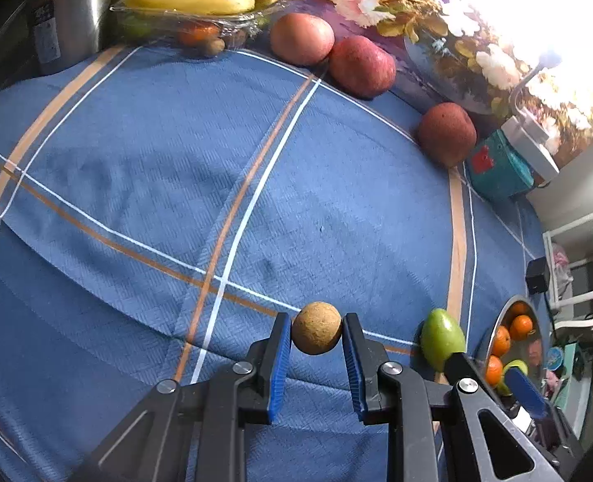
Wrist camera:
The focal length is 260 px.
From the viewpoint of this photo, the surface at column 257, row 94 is 20.2 cm away.
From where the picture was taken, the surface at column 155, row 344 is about 12.1 cm away.
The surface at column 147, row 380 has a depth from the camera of 11.2 cm.
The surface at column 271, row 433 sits 12.4 cm from the camera.
